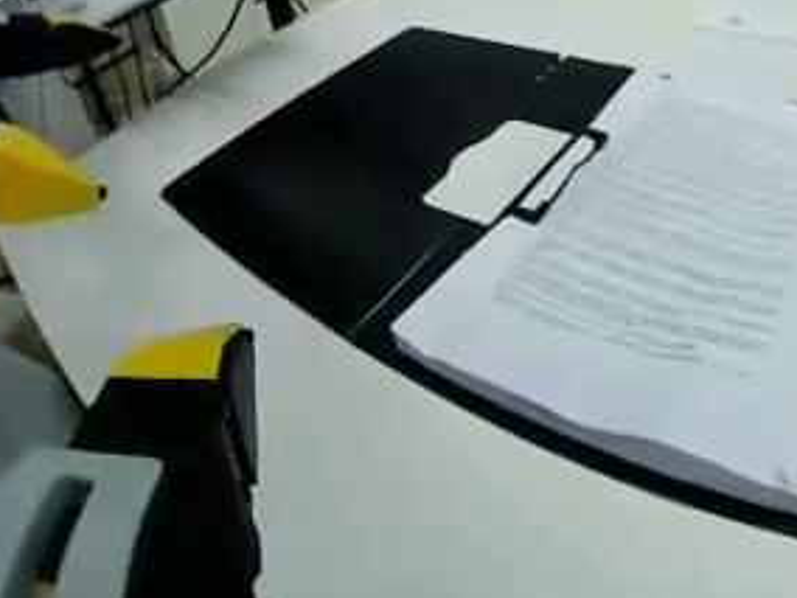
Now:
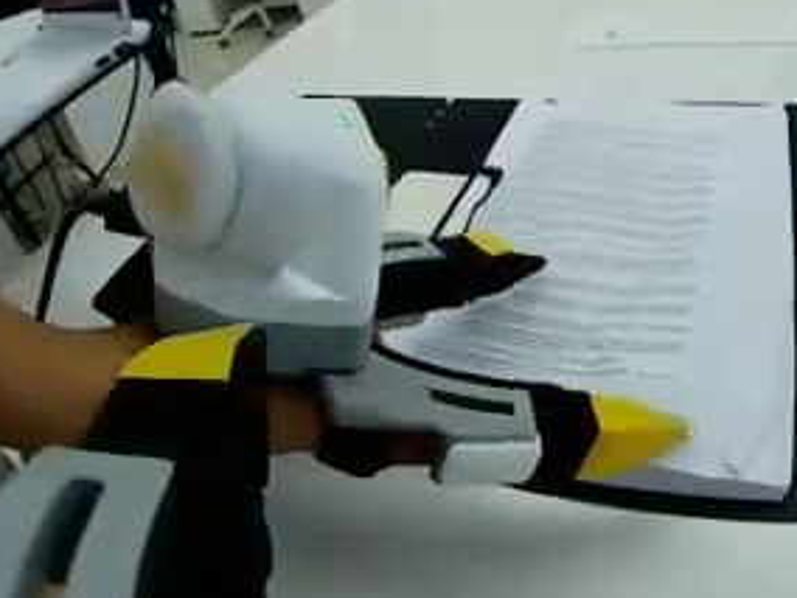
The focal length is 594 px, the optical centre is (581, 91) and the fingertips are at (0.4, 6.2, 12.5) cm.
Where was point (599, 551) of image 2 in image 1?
[636, 535]
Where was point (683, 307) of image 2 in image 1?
[769, 307]
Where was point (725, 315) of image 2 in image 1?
out of view
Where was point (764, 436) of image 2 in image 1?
out of view
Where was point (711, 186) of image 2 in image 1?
out of view
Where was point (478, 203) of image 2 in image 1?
[578, 164]
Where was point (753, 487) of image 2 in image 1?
out of view
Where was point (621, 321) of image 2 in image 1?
[705, 309]
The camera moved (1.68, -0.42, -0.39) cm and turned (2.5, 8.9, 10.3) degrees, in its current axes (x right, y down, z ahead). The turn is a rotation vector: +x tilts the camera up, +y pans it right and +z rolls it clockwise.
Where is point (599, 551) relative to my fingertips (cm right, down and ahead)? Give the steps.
In image 1: (636, 535)
Lens distortion: too large to triangulate
Depth by eye ~ 18.0 cm
Right of the camera ~ 0.7 cm
Down from the camera ~ 17.9 cm
From the fingertips = (right, down, depth) - fingertips = (0.7, 17.9, 18.0) - (0.4, 6.2, 12.5) = (0.3, 11.7, 5.5) cm
Between the fingers? no
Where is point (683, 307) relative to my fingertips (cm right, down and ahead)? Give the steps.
In image 1: (769, 307)
Lens distortion: too large to triangulate
Depth by eye ~ 27.7 cm
Right of the camera ~ 5.0 cm
Down from the camera ~ 10.7 cm
From the fingertips = (right, down, depth) - fingertips = (5.0, 10.7, 27.7) - (0.4, 6.2, 12.5) = (4.6, 4.5, 15.2) cm
Between the fingers? no
